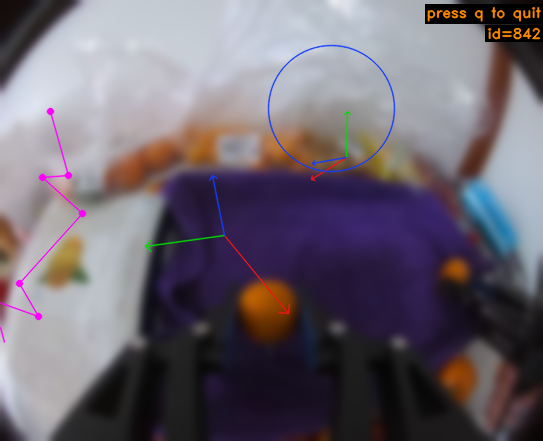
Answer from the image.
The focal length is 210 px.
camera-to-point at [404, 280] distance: 6.6 inches
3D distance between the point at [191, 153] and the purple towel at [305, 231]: 7.0 inches
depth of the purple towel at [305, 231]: 7.7 inches
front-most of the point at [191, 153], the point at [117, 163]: The point at [117, 163]
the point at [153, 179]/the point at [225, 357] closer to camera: The point at [225, 357]
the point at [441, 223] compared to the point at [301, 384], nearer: The point at [301, 384]
